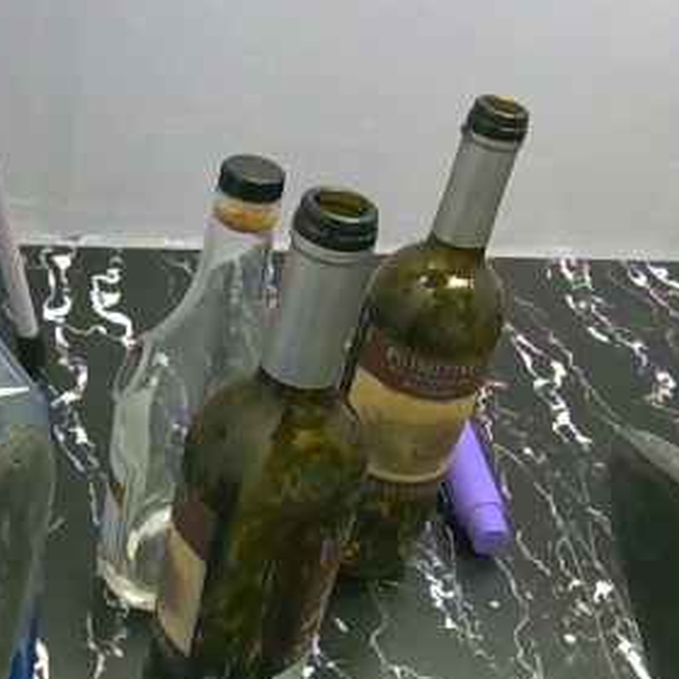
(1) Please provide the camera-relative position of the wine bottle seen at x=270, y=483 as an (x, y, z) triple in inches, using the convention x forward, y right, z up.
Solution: (13.9, -1.0, -2.2)
